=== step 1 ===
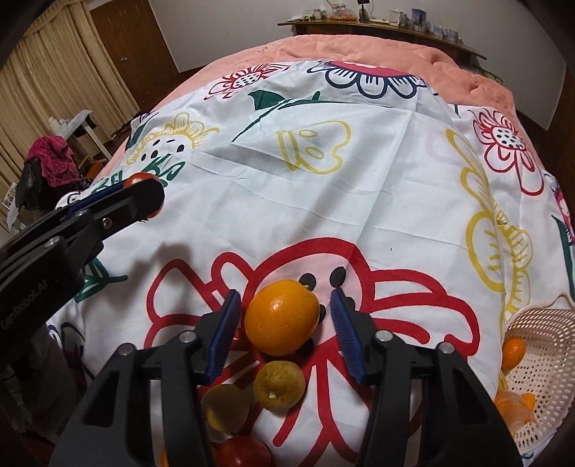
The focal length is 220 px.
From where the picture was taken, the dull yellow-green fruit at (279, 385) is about nine centimetres away.
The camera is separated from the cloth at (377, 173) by fourteen centimetres.
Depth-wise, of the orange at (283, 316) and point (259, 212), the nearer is the orange at (283, 316).
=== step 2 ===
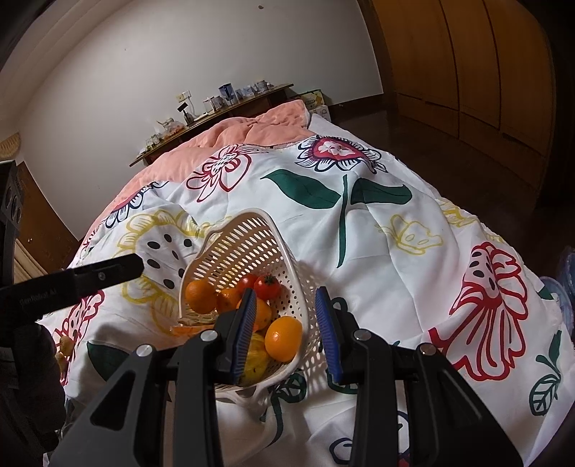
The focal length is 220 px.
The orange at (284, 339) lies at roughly eighteen centimetres from the camera.
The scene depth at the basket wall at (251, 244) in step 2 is twenty-five centimetres.
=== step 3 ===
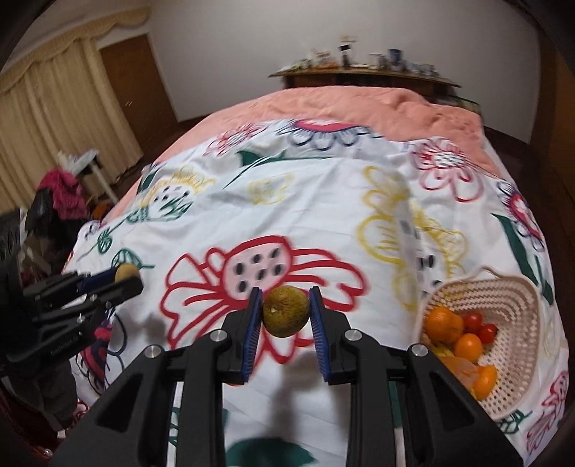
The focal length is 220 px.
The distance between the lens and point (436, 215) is thirty-one centimetres.
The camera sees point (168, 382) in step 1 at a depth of five centimetres.
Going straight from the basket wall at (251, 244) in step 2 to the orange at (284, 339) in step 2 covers eleven centimetres.
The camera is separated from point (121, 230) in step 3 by twenty-six centimetres.
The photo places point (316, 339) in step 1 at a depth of eleven centimetres.
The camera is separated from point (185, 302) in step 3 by twenty-one centimetres.
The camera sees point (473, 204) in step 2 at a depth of ninety-one centimetres.
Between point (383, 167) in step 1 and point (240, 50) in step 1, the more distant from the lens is point (240, 50) in step 1.
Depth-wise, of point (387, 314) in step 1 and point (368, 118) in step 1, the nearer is point (387, 314) in step 1.
